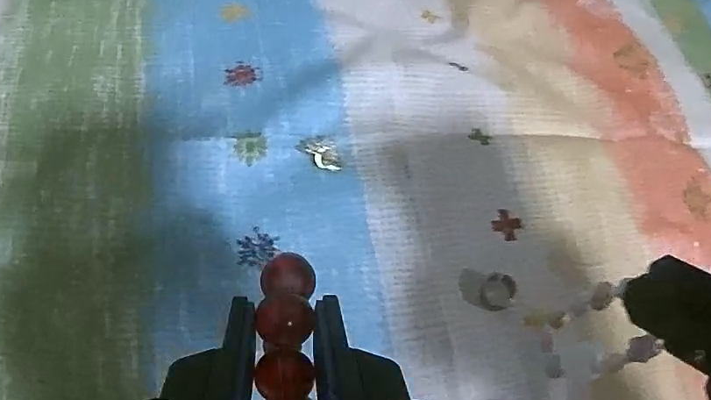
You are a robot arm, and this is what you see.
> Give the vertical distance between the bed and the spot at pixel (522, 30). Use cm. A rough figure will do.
About 0 cm
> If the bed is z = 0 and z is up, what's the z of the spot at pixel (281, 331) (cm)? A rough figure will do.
About 13 cm
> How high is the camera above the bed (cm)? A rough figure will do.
About 25 cm
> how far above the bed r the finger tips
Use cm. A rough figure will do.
About 12 cm
